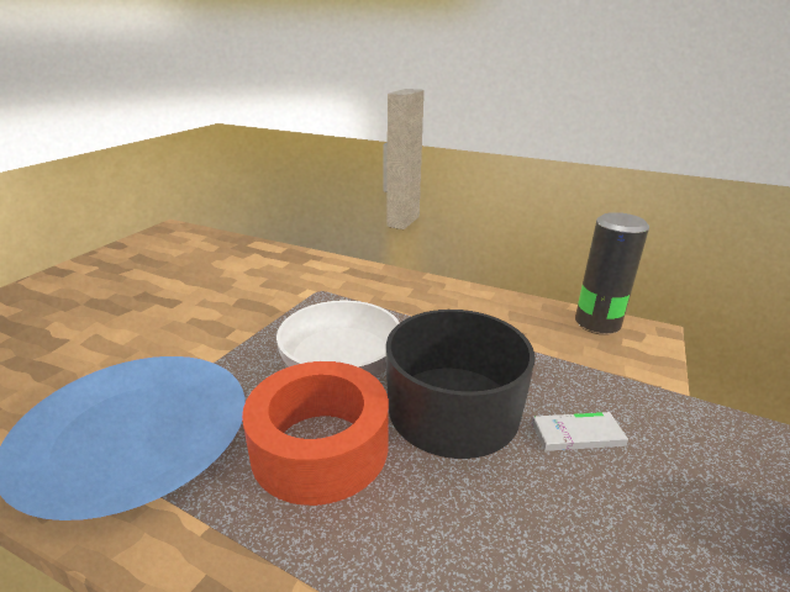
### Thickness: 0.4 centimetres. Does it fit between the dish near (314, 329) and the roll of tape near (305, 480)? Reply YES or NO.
YES

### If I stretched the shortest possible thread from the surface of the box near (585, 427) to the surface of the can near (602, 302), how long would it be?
14.4 centimetres

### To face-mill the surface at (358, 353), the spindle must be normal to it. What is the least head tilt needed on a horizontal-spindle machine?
90°

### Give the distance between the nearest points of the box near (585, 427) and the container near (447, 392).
0.9 centimetres

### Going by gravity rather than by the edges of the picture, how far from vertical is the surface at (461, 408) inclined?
1°

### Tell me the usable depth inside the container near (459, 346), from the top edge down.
6.7 centimetres

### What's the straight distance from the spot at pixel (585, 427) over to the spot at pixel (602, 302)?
17.7 centimetres

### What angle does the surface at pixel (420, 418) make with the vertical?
2°

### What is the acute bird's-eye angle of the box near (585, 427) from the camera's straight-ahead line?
84°

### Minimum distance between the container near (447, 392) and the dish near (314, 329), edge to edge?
1.0 centimetres

